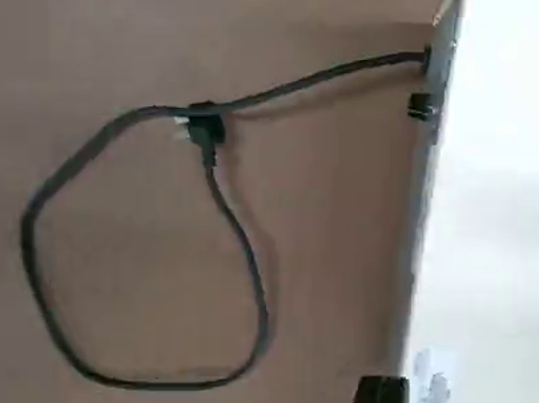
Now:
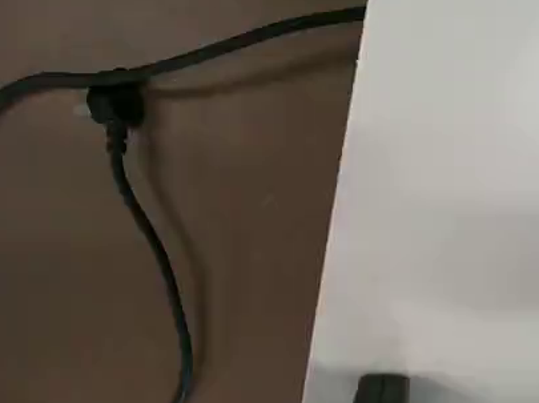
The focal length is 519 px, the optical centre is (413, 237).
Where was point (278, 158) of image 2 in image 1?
[333, 165]
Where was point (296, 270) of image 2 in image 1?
[347, 251]
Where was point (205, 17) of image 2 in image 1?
[274, 57]
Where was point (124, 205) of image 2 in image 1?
[211, 205]
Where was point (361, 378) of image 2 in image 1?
on the gripper
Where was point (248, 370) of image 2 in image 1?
[310, 330]
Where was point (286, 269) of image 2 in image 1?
[340, 251]
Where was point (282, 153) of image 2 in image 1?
[336, 161]
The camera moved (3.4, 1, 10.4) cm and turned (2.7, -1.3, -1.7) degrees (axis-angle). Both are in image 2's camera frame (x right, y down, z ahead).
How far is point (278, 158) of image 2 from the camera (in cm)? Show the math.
In image 1: (333, 165)
Lens distortion: small
With the camera's turn undone = (333, 165) rotated by (-2.7, 1.3, 1.7) degrees = (347, 188)
Disparity in x = 347 - 278 = 69 px
Pixels from centre = 347 - 413 = -66 px
Depth = (focal length × move right - pixels from centre × move ahead) / disparity = (519 × 3.4 - (-66) × 10.4) / 69 = (1764.6 - (-686.4)) / 69 = 2451 / 69 = 35.5 cm
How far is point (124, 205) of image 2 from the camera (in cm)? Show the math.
In image 1: (211, 205)
Lens distortion: small
With the camera's turn undone = (211, 205) rotated by (-2.7, 1.3, 1.7) degrees = (226, 224)
Disparity in x = 226 - 124 = 102 px
Pixels from centre = 226 - 413 = -187 px
Depth = (focal length × move right - pixels from centre × move ahead) / disparity = (519 × 3.4 - (-187) × 10.4) / 102 = (1764.6 - (-1944.8)) / 102 = 3709.4 / 102 = 36.4 cm
